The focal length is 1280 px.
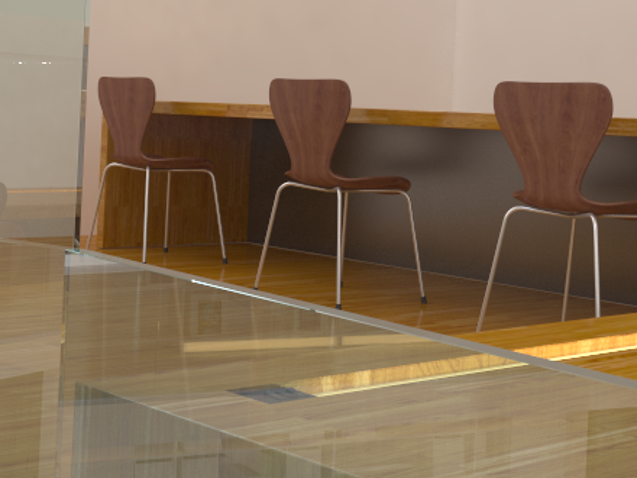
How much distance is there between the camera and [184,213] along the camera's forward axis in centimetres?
556

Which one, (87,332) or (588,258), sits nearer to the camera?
(87,332)

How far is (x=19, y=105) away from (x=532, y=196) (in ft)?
6.48

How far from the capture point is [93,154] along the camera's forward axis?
584 cm

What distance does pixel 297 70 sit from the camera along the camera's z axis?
653cm

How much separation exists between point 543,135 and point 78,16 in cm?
184

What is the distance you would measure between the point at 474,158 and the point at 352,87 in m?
2.17

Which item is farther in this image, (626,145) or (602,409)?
(626,145)

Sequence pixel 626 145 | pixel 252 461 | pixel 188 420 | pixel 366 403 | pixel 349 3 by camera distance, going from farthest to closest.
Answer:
pixel 349 3
pixel 626 145
pixel 188 420
pixel 252 461
pixel 366 403

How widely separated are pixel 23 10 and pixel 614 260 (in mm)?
3013

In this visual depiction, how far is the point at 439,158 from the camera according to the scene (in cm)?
485

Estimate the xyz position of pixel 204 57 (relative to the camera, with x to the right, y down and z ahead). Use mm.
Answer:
(-544, -871, 6161)

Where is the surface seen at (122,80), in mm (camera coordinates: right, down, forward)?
(-728, -592, 4815)

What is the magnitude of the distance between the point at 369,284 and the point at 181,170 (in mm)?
958

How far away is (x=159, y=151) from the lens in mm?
5447

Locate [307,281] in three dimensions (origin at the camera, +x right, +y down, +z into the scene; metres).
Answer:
(-0.04, 0.15, 4.52)

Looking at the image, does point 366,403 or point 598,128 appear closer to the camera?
point 366,403

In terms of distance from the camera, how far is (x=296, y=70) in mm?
6525

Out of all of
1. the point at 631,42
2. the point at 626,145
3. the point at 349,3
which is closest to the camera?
the point at 626,145

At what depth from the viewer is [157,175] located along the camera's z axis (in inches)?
215

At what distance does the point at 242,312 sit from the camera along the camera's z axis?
4.29 feet

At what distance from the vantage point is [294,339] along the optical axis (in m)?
1.24

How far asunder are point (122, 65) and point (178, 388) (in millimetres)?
4626
